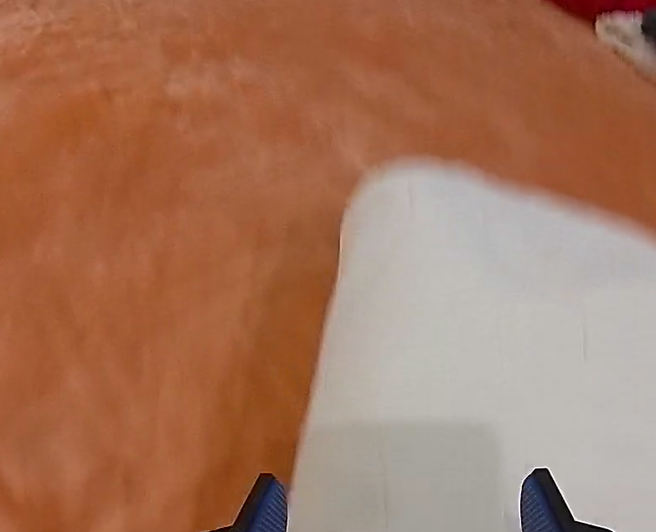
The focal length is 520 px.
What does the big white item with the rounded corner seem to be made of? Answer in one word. Fabric
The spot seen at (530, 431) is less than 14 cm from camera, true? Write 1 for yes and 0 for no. 0
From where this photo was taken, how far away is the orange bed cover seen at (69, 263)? It's about 28.3 cm away.
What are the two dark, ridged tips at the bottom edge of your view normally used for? Gripping objects
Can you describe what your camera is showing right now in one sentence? A white cloth-like item with a rounded corner lies on a soft orange surface, with two dark gripper tips at the bottom edge and something red and something pale partly visible at the top right.
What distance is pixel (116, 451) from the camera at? It's about 21.6 cm away.
